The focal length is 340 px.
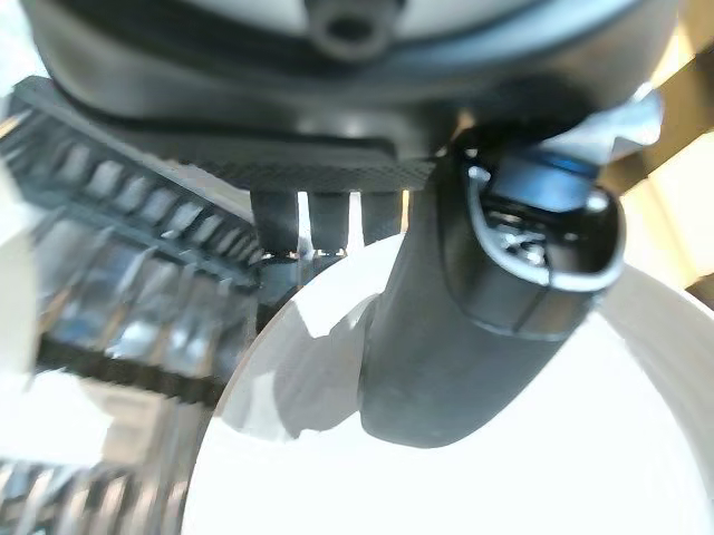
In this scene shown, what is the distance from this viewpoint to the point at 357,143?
2.15 inches

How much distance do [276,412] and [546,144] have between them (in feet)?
0.325

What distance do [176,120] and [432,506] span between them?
125 millimetres

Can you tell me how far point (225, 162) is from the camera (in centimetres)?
6.3

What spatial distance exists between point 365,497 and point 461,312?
0.084 meters

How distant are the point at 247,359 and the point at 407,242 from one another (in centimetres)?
6.6

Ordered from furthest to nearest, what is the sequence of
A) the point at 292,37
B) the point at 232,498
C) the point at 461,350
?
the point at 232,498, the point at 461,350, the point at 292,37

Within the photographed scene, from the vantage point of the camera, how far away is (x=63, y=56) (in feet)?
0.142

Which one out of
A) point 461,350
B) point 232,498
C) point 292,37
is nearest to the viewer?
point 292,37

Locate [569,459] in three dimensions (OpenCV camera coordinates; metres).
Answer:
(0.070, 0.064, 0.123)

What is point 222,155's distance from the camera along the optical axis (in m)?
0.061

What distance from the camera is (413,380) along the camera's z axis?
0.244ft

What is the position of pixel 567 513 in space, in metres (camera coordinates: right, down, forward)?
(0.065, 0.079, 0.117)

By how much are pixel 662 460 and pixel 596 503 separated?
0.098ft

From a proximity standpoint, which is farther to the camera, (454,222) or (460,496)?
(460,496)

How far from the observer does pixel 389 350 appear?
0.251ft

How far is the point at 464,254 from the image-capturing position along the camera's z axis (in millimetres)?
50

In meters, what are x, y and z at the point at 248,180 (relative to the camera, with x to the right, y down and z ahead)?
(-0.027, -0.022, 0.072)

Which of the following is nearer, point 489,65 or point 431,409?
point 489,65

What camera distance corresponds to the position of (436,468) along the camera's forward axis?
115 mm

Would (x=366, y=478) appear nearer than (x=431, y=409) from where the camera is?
No

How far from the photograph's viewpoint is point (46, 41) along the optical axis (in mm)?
43

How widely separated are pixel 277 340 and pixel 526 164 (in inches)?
3.22
